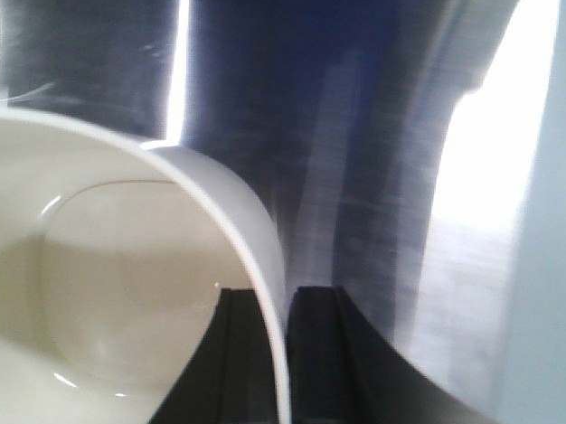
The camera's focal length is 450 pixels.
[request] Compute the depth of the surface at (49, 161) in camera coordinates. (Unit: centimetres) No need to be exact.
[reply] Somewhere near 13cm.
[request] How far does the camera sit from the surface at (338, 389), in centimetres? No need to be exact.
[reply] Approximately 8cm.
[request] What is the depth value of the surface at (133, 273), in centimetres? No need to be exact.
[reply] Roughly 17cm.
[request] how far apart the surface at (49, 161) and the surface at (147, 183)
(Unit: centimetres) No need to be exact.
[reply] 4cm or so.
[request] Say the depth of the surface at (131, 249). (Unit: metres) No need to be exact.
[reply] Roughly 0.17m.
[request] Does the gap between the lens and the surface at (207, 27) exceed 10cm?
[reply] yes
